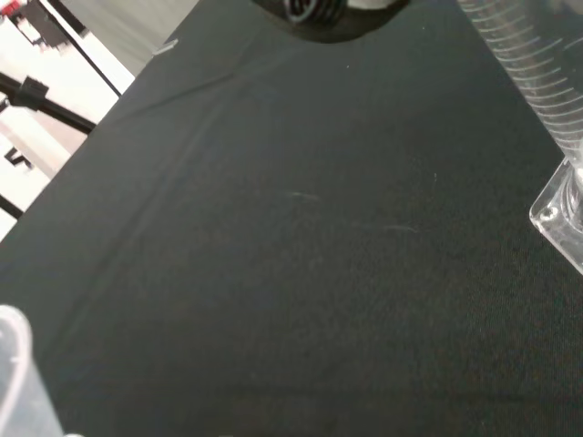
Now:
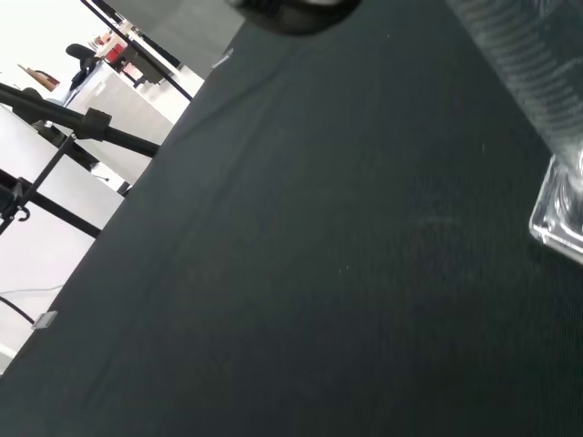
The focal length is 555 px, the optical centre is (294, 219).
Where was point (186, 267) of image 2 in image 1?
[149, 246]
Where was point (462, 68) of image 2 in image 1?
[416, 107]
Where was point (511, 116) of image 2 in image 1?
[457, 154]
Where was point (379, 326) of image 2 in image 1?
[351, 305]
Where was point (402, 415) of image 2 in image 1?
[373, 370]
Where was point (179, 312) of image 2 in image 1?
[148, 286]
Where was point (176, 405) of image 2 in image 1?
[155, 365]
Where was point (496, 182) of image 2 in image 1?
[445, 204]
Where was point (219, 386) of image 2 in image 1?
[201, 349]
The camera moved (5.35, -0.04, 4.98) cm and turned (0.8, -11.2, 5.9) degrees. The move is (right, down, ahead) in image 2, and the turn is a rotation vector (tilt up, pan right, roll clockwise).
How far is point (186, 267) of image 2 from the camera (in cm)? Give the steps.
Same point in image 1: (149, 246)
Lens distortion: small
With the camera's turn undone = (149, 246) rotated by (-0.8, 11.2, -5.9) degrees = (264, 262)
Disparity in x = 264 - 186 = 78 px
Pixels from centre = 264 - 294 = -30 px
Depth = (focal length * move right - pixels from centre * move ahead) / disparity = (555 * 5.35 - (-30) * 4.98) / 78 = (2969.25 - (-149.4)) / 78 = 3118.65 / 78 = 40.0 cm
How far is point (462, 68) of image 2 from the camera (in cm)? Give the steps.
Same point in image 1: (416, 107)
Lens distortion: small
With the camera's turn undone = (416, 107) rotated by (-0.8, 11.2, -5.9) degrees = (523, 90)
Disparity in x = 523 - 462 = 61 px
Pixels from centre = 523 - 294 = 229 px
Depth = (focal length * move right - pixels from centre * move ahead) / disparity = (555 * 5.35 - 229 * 4.98) / 61 = (2969.25 - 1140.42) / 61 = 1828.83 / 61 = 30.0 cm
